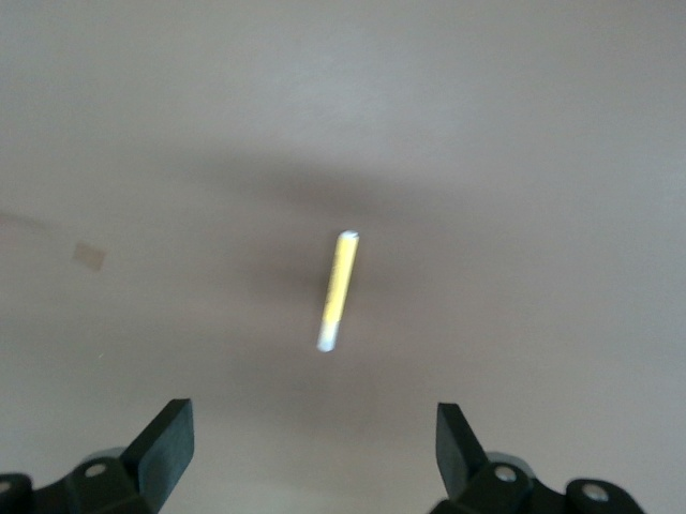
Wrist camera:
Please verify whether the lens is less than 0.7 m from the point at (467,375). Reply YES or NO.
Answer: YES.
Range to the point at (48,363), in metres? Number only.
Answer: 0.455
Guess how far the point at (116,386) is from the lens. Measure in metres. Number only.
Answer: 0.465
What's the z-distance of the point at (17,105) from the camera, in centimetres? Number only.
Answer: 38.1
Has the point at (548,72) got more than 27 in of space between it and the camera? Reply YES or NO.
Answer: NO.
